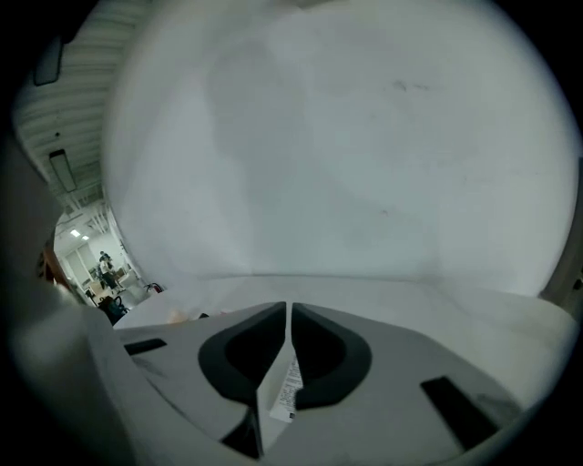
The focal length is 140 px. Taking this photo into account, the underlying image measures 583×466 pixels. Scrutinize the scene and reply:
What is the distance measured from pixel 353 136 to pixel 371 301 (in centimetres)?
25.9

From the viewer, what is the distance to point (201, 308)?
27.2cm

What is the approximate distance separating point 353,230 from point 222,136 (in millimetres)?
312

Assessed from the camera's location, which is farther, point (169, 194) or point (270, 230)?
point (169, 194)

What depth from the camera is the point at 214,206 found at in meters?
0.31

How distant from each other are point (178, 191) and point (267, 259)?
0.34m

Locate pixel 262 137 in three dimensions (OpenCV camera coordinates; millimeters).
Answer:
(-49, -164, 210)

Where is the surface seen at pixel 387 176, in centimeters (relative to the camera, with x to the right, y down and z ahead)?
(14.5, -8.3, 17.3)

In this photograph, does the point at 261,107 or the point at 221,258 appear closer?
the point at 261,107

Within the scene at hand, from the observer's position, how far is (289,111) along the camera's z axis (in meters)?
0.18

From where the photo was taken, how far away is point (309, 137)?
189mm

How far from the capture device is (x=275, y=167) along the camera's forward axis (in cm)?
22.7

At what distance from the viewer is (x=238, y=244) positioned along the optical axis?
1.102 ft

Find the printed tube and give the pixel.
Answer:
(284, 390)

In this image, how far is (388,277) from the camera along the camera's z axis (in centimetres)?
22.4

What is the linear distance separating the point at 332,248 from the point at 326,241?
1.9 centimetres

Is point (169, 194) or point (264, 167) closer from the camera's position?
point (264, 167)

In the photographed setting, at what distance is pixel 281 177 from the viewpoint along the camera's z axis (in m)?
0.23
